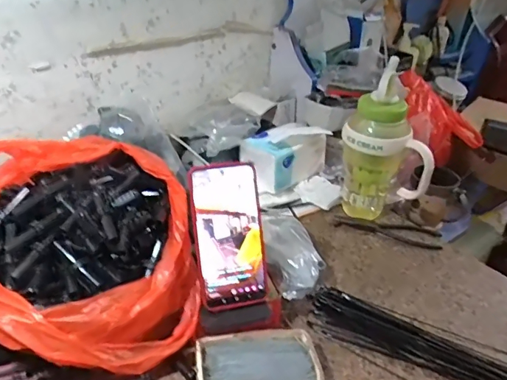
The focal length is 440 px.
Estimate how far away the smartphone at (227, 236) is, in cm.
50.4
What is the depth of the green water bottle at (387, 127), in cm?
72.7
